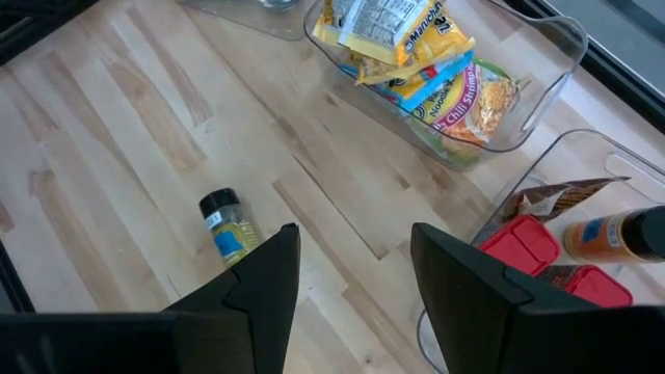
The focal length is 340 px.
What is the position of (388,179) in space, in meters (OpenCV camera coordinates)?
(0.070, -0.009, 0.412)

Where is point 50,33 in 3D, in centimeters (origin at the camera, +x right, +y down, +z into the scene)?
(-42.7, -23.3, 51.0)

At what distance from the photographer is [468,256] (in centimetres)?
8.3

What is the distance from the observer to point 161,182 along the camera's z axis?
43.5 centimetres

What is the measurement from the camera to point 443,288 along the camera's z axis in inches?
3.54

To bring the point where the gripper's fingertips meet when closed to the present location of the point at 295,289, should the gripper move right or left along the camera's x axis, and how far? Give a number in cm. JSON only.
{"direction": "left", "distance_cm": 2.0}

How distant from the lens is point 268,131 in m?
0.44

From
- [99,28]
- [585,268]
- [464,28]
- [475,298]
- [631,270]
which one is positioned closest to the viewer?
[475,298]

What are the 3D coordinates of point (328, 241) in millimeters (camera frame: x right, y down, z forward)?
(-2, 65, 400)

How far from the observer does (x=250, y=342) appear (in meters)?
0.06

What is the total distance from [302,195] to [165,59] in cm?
28.8

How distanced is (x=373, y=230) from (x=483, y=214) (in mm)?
130

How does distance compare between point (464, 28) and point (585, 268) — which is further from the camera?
point (464, 28)

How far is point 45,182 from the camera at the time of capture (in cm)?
44.8

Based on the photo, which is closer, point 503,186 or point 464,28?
point 503,186

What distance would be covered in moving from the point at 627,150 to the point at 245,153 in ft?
1.52

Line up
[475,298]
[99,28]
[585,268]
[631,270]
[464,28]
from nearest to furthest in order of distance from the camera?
1. [475,298]
2. [585,268]
3. [631,270]
4. [464,28]
5. [99,28]

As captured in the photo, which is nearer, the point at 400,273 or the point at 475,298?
the point at 475,298

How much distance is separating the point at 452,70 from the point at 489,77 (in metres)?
0.05

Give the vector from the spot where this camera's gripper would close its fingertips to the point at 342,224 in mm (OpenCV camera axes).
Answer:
(4, 27, 294)

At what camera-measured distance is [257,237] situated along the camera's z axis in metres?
0.41

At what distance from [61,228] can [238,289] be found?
19.32 inches

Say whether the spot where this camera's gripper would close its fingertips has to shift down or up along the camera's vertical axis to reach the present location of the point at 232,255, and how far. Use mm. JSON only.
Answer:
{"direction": "down", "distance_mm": 55}

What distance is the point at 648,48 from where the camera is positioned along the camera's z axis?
0.42 m

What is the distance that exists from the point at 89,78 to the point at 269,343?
56.4 centimetres

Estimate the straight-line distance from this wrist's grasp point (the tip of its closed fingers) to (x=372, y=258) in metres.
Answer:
0.29

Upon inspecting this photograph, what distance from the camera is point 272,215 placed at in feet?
1.35
